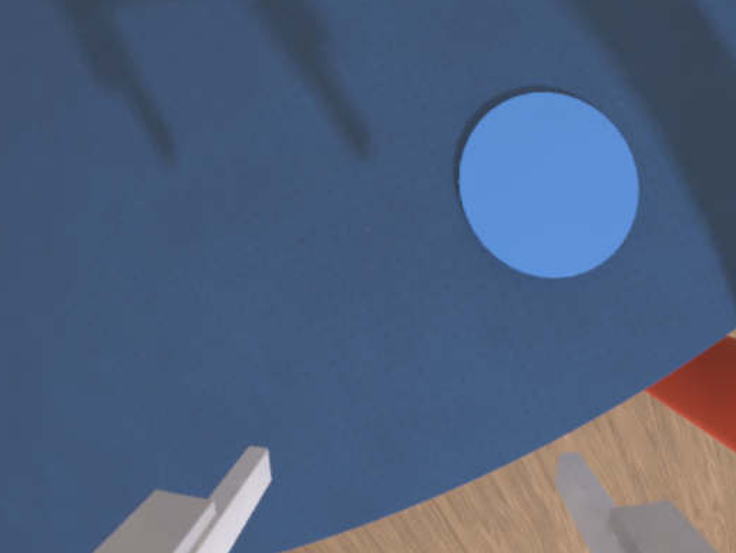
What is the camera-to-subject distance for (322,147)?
0.236 metres

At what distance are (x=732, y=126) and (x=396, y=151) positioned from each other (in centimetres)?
20.6

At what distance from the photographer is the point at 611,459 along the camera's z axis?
0.977 meters

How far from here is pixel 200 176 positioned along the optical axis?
0.246m

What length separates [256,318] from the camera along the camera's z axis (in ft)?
0.806

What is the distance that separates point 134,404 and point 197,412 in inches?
1.87

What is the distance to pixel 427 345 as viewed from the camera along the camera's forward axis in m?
0.234

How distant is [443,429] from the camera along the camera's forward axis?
0.236 m

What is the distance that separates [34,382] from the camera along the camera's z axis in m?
0.273

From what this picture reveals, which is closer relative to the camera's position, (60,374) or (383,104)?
(383,104)

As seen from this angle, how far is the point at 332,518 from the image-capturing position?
24.7cm

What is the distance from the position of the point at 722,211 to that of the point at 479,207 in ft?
0.491

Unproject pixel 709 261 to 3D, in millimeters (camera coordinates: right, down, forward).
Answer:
(194, -9, 211)

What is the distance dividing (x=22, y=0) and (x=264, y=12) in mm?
248

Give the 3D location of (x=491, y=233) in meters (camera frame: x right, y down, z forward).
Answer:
(0.062, -0.022, 0.223)
